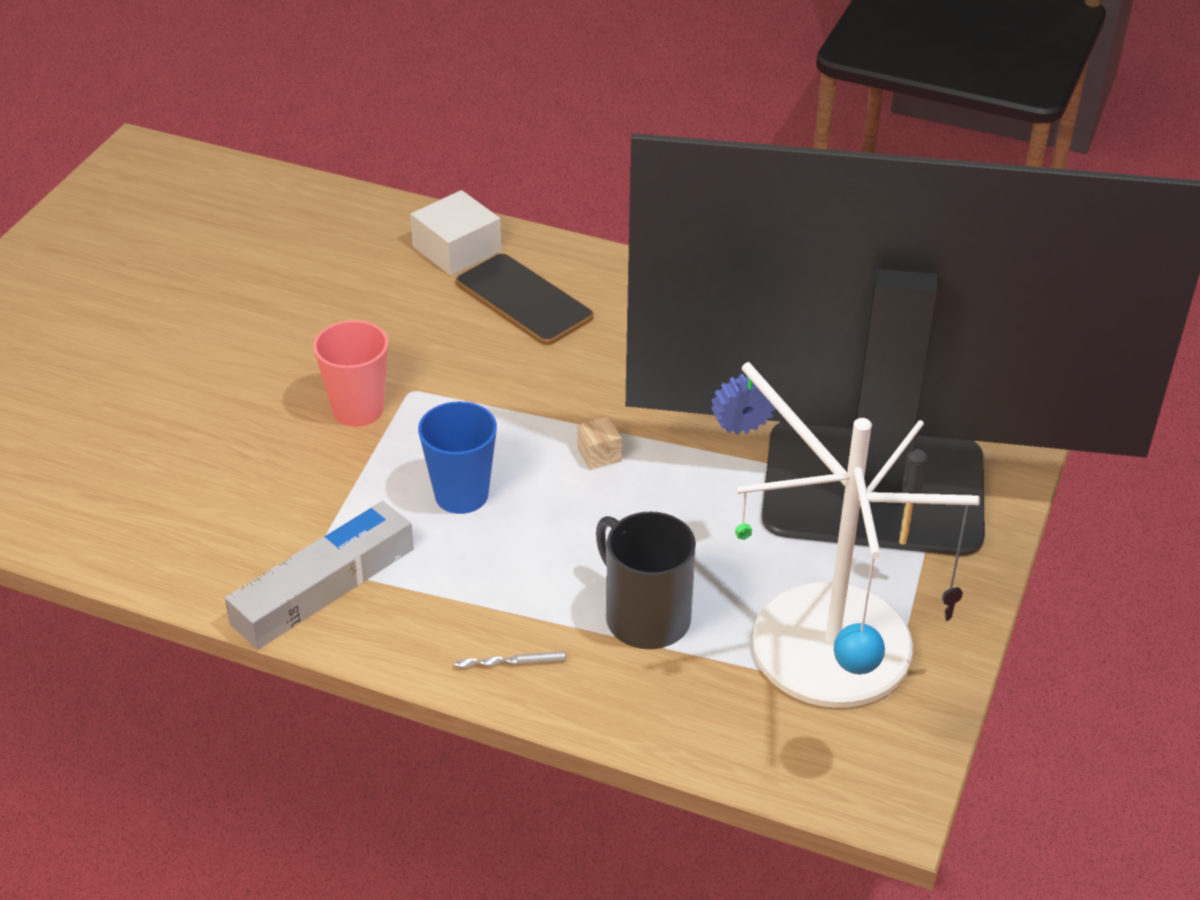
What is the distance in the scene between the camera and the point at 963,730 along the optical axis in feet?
5.365

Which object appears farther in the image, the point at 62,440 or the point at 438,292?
the point at 438,292

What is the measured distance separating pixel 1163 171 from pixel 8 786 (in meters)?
2.540

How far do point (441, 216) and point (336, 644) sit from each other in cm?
61.9

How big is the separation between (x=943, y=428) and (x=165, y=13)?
293.6 centimetres

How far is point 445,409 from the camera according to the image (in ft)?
5.958

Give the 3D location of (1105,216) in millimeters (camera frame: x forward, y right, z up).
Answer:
(1602, 442, 204)

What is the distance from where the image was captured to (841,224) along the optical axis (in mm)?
1646

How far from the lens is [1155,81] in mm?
4025

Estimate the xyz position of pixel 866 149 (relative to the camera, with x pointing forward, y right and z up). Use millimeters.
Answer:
(3730, 542, 612)

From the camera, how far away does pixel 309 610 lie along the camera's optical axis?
1.723 meters

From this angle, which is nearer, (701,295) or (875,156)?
(875,156)

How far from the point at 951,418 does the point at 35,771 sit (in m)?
1.511

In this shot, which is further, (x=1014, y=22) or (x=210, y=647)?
(x=1014, y=22)

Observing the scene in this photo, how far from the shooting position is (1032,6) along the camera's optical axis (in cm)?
334.2

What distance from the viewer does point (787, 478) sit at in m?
1.859

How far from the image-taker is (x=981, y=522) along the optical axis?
181.4 cm

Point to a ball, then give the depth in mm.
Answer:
(859,649), 1497 mm
